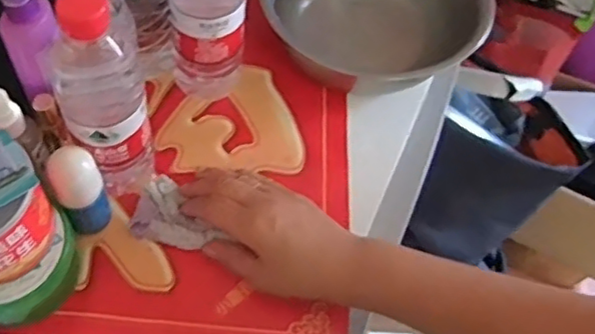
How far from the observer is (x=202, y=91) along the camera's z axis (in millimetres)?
574

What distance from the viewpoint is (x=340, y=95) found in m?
0.587

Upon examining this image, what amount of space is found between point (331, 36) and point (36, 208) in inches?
14.81

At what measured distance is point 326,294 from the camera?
0.472 meters

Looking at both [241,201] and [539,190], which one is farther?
[539,190]

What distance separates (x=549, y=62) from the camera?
1.299m

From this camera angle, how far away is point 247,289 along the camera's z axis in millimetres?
493

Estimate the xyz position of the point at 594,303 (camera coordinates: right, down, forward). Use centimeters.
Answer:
(19.0, 8.8, 43.4)

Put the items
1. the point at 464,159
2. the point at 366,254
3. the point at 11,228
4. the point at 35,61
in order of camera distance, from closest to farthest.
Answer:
the point at 11,228, the point at 35,61, the point at 366,254, the point at 464,159

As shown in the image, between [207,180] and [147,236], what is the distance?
0.068 m

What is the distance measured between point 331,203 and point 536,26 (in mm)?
886

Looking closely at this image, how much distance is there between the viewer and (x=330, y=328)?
48.9 cm

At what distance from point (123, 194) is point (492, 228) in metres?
0.766

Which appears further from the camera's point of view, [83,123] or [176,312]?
[176,312]

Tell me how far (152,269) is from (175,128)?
5.42 inches

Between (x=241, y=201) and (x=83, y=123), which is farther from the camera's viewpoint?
(x=241, y=201)

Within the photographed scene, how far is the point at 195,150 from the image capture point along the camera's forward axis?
0.549 metres

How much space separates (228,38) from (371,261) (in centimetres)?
21.4

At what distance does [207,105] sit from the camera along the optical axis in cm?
57.6

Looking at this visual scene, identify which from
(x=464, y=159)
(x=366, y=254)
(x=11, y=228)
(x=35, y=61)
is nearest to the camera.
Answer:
(x=11, y=228)

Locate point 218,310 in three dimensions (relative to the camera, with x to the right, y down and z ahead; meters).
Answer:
(-0.062, 0.112, 0.483)

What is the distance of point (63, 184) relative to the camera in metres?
0.433

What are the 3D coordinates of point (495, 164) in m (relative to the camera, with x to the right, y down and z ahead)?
(0.306, -0.004, 1.028)
